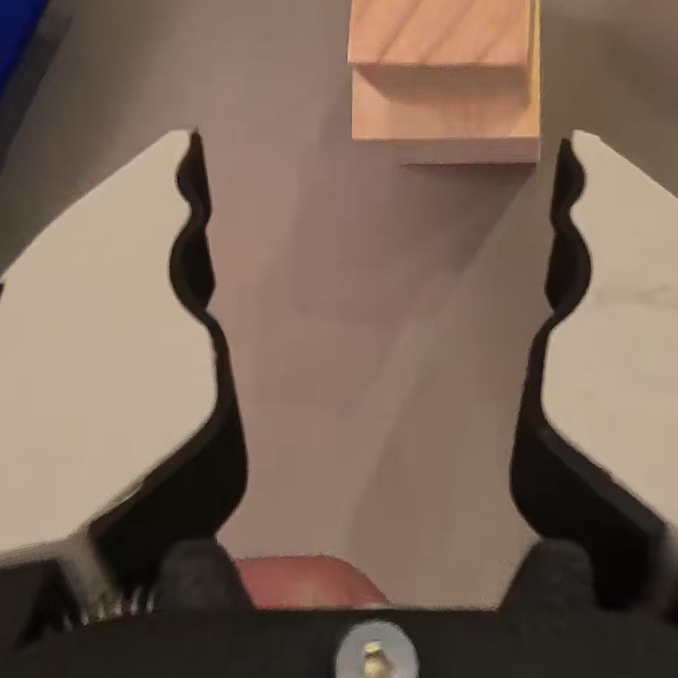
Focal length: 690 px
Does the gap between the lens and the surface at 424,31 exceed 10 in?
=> nope
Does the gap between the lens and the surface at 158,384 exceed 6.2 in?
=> nope
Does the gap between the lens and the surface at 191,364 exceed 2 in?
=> yep
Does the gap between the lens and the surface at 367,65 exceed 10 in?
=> nope
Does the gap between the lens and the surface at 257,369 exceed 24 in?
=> nope
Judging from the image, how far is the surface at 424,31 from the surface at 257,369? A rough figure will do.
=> about 0.14 m
